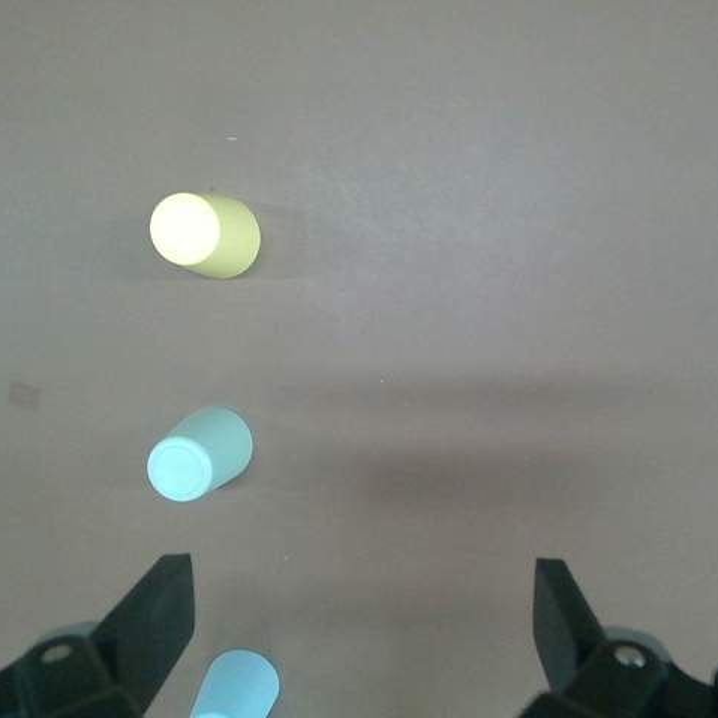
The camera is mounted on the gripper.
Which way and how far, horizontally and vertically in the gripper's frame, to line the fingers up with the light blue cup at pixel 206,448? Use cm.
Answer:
15.5 centimeters left, 5.0 centimeters down
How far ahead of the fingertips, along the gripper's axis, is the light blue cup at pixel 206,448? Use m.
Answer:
approximately 0.316 meters
